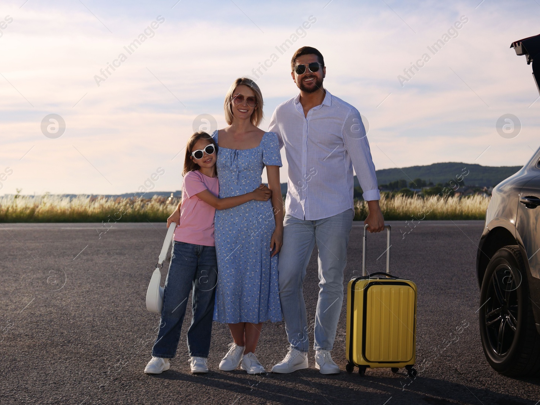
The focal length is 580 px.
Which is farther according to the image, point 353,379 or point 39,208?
point 39,208

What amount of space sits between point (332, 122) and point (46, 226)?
13165mm

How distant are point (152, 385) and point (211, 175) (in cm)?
151

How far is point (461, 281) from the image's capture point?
24.9 feet

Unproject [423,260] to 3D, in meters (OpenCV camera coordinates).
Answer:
(2.53, 0.95, 9.49)

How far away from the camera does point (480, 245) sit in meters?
4.37

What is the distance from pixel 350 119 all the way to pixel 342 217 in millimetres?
724

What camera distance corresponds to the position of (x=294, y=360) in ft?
13.4

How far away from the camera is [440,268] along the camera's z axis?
8.72 m

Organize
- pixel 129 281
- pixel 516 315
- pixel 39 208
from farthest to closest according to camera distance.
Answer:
1. pixel 39 208
2. pixel 129 281
3. pixel 516 315

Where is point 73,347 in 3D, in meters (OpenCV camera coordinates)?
(-1.55, 1.15, 4.60)

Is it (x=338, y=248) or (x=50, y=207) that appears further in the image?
(x=50, y=207)

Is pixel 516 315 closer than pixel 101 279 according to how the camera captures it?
Yes

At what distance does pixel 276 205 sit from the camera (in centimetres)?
420

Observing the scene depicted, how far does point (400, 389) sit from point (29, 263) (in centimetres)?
700

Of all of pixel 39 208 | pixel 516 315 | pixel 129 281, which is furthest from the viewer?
pixel 39 208

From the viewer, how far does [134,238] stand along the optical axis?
12.4m

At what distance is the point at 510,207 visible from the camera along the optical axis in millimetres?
3934

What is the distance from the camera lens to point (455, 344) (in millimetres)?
4683

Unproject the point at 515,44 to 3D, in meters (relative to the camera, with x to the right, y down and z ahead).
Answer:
(1.85, -1.19, 4.32)

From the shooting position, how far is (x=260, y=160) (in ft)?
13.7

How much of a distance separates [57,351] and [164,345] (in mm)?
1000

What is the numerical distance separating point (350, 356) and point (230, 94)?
206 centimetres
